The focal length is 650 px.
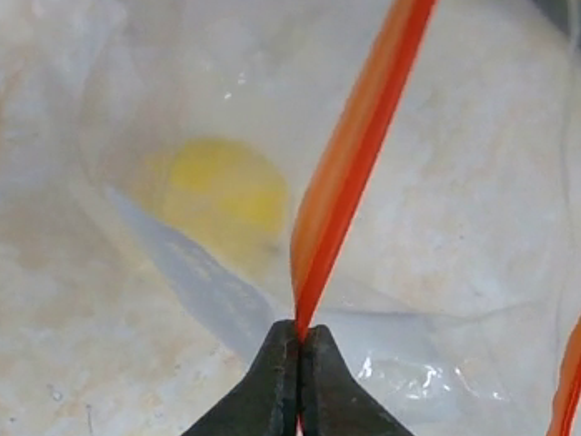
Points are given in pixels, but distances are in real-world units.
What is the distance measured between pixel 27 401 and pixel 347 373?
0.291 metres

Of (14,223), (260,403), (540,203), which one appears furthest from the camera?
(540,203)

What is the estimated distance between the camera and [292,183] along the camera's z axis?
416 mm

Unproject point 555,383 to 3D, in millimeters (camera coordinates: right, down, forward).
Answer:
(186, 117, 447)

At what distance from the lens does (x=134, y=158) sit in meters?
0.389

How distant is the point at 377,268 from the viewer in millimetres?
423

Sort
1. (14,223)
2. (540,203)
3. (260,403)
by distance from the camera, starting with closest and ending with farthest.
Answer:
(260,403)
(14,223)
(540,203)

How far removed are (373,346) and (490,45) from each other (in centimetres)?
23.8

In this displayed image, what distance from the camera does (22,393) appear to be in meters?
0.348

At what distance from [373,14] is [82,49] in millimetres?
195

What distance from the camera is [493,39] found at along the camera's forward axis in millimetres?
482

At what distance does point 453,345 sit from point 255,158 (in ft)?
0.590

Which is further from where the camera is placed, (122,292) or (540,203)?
(540,203)

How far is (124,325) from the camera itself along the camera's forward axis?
1.215ft

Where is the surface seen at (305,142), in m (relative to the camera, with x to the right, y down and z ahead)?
(0.010, -0.048, 0.423)

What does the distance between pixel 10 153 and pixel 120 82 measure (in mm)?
76

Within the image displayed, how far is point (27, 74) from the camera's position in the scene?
0.380 metres

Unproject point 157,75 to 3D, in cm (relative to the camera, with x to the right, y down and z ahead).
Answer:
(-8.1, -8.6, 40.2)

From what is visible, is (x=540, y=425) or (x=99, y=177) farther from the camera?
(x=540, y=425)

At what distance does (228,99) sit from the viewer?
41.3 centimetres

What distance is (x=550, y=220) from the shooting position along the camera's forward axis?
46.9cm

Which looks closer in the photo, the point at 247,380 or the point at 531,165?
the point at 247,380

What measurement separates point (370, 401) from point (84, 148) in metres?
0.321
